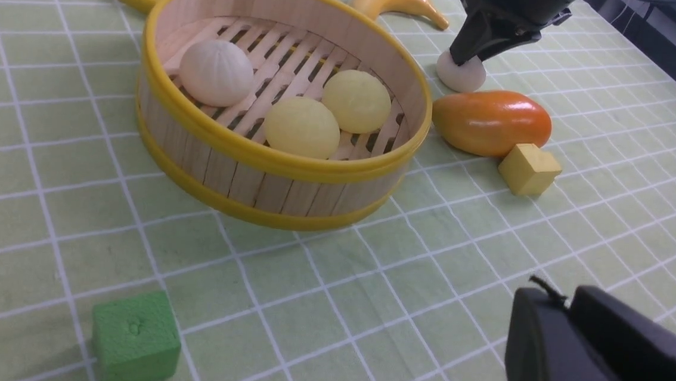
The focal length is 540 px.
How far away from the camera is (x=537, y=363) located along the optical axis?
0.292 ft

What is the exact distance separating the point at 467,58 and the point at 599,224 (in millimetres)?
213

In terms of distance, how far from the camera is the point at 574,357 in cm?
8.8

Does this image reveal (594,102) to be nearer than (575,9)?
Yes

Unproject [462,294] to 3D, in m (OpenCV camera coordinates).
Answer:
(0.093, 0.077, 0.399)

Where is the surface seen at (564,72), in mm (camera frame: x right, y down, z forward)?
(313, -163, 742)

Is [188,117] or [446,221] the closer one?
[188,117]

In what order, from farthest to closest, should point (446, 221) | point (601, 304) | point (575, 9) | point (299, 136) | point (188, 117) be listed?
point (575, 9) > point (446, 221) > point (299, 136) > point (188, 117) > point (601, 304)

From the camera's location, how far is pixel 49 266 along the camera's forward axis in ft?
1.008

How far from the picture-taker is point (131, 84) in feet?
1.388

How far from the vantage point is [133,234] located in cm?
33.8

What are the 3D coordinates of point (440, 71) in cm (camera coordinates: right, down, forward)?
(11.2, -12.9, 58.3)

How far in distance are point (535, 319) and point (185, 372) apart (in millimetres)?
240

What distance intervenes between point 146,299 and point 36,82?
0.210m

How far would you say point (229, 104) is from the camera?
0.392 m

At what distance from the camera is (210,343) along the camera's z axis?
30.9 cm

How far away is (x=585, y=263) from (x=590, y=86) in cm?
35.9

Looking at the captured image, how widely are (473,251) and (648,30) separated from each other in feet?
2.811

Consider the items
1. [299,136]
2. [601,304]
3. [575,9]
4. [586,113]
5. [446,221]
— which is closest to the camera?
[601,304]

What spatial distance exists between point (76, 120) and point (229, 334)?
0.190 m

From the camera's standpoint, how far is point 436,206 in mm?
455

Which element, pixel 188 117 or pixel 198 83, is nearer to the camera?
pixel 188 117

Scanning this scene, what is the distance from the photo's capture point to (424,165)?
490 mm
